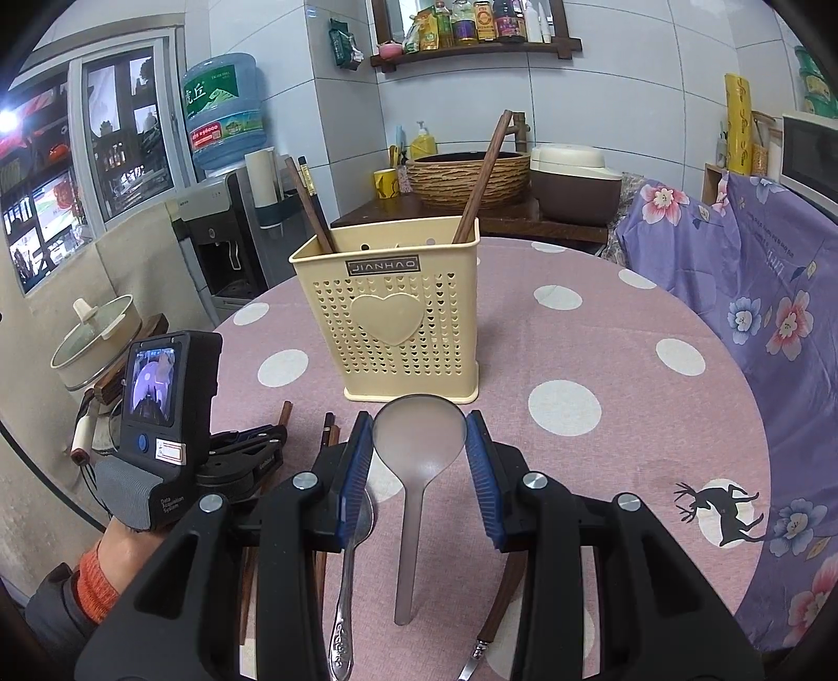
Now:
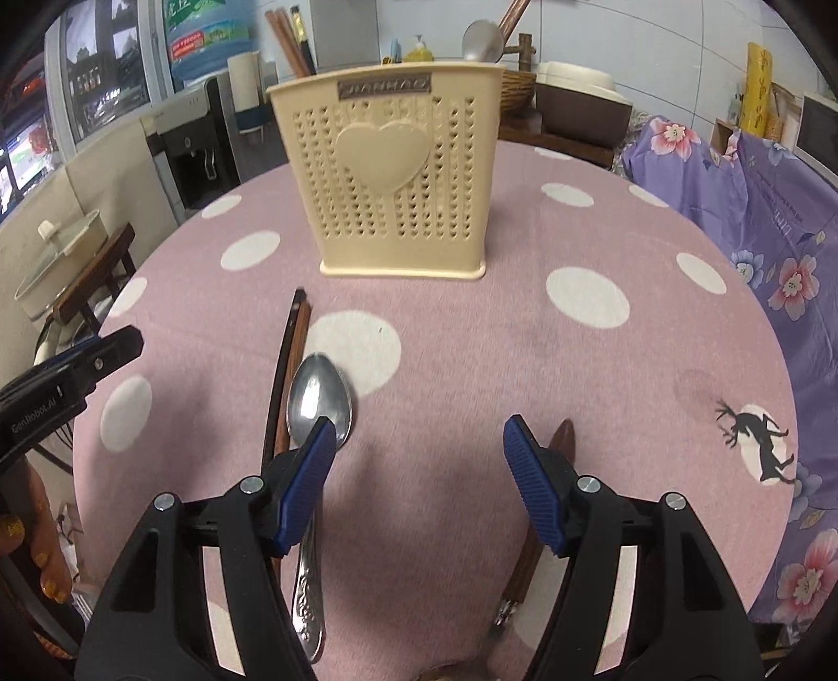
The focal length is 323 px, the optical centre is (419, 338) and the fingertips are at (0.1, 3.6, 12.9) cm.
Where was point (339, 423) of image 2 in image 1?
[364, 519]
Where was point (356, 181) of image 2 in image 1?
[369, 335]
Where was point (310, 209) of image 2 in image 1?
[333, 352]
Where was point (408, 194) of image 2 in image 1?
[410, 345]
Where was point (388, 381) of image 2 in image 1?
[400, 490]
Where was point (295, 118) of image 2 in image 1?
[315, 285]
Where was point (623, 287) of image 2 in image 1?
[598, 393]
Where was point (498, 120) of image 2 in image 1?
[475, 283]
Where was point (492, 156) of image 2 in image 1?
[473, 311]
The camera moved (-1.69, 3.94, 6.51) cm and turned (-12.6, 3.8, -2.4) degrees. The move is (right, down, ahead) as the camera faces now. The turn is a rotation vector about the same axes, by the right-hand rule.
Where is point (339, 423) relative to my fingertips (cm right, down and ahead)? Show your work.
Match in image 1: (364, 519)
Lens distortion: too large to triangulate
Depth by eye: about 15.5 cm
Right of the camera: about -4.0 cm
Down from the camera: about 4.3 cm
From the fingertips = (right, down, depth) - fingertips = (-4.0, 4.3, 15.5) - (0.1, 3.6, 12.9) = (-4.1, 0.7, 2.6) cm
Between the fingers? no
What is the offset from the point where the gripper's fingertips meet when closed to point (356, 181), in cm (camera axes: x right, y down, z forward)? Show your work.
Match in image 1: (369, 335)
Lens distortion: too large to triangulate
Depth by eye: about 18.6 cm
Right of the camera: about -4.0 cm
Down from the camera: about -10.0 cm
From the fingertips = (right, down, depth) - fingertips = (-4.0, -10.0, 18.6) - (0.1, 3.6, 12.9) = (-4.1, -13.6, 5.7) cm
Between the fingers? no
